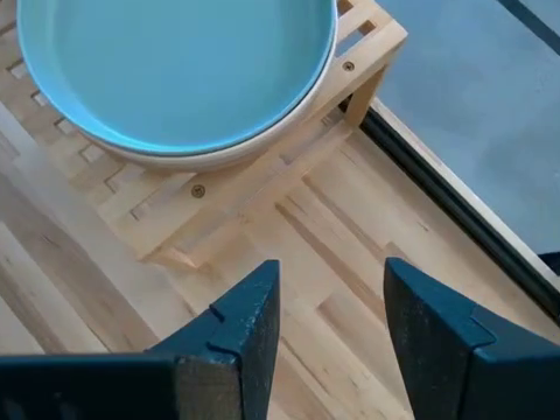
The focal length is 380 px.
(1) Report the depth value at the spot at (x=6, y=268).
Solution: 40.0 cm
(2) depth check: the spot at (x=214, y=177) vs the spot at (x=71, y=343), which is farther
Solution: the spot at (x=71, y=343)
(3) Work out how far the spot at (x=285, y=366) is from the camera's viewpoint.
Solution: 38.5 cm
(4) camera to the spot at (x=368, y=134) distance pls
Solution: 44.3 cm
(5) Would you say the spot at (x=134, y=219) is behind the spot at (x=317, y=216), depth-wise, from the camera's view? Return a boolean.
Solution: false
